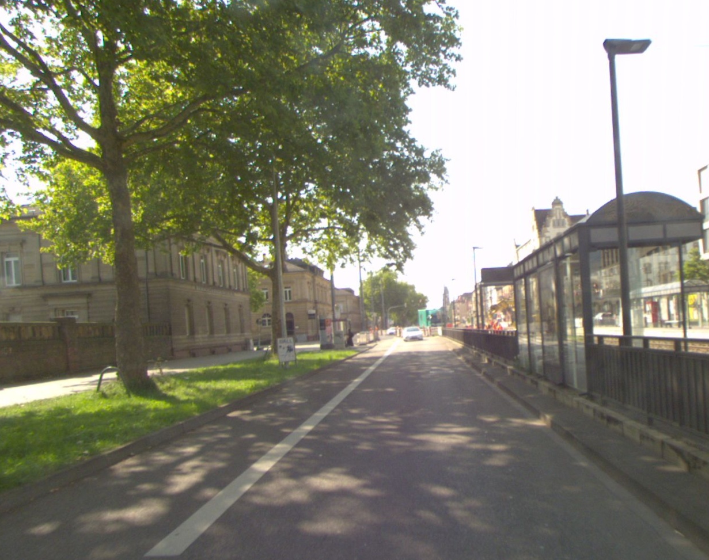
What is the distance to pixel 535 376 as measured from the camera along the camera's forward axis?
10.7m

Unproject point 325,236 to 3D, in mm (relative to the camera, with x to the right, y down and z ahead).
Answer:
(-1620, -2728, 35653)

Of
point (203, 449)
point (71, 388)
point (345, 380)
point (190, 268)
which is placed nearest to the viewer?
point (203, 449)

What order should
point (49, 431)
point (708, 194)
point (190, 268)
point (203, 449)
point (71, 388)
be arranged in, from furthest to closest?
1. point (708, 194)
2. point (190, 268)
3. point (71, 388)
4. point (49, 431)
5. point (203, 449)

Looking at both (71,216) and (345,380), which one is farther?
(71,216)

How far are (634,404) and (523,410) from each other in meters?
3.44

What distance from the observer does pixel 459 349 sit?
29.1 m

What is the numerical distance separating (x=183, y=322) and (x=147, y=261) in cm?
436

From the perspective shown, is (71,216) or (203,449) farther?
(71,216)

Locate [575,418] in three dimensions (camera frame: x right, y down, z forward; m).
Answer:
(3.25, 2.01, 7.14)

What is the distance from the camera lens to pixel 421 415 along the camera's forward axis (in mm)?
9218

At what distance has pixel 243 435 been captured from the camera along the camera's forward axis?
333 inches

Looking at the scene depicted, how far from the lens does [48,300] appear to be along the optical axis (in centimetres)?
3594

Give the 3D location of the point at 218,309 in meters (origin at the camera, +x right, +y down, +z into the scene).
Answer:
(-10.21, 2.47, 42.62)

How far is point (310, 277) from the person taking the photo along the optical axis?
80.8 meters

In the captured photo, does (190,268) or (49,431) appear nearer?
(49,431)

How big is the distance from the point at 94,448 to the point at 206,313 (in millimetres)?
33642

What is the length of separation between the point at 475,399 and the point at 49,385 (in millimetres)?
16659

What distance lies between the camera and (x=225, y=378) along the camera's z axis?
58.9 ft

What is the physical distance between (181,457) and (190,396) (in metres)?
6.24

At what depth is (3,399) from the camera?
16.4 meters

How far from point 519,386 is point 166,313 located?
2813 centimetres

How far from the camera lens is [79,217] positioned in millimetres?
23515
